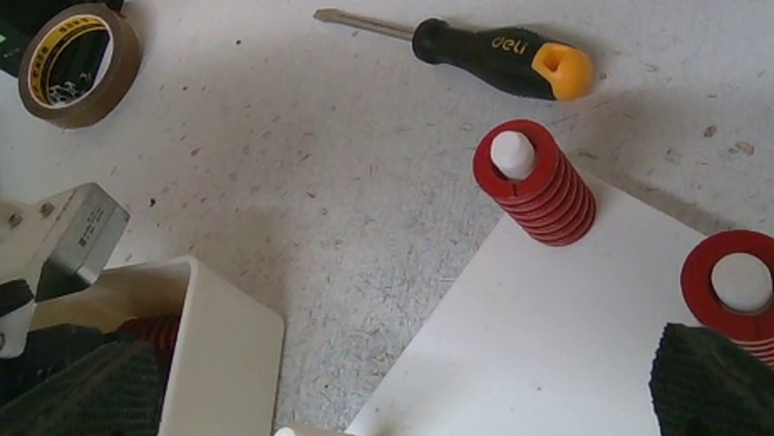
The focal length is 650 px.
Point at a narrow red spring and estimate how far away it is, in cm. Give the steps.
Location: (546, 198)
Edges: (508, 213), (566, 155)
Span in the image = √((566 - 508)² + (213 - 155)²) = 82 px
Actual span ≈ 2.9 cm
Depth = focal length × actual span / span in the image = 650 × 2.9 / 82 = 23.0 cm
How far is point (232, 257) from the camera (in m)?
0.363
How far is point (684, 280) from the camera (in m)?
0.178
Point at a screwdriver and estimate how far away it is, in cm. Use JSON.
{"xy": [520, 61], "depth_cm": 29.0}
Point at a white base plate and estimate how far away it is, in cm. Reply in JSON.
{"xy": [516, 416], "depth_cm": 23.7}
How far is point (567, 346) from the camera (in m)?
0.246
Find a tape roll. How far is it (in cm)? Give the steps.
Location: (69, 93)
Edges: (43, 120), (115, 12)
Span in the image = √((115 - 43)² + (120 - 12)²) = 130 px
Actual span ≈ 9.8 cm
Depth = focal length × actual span / span in the image = 650 × 9.8 / 130 = 49.0 cm
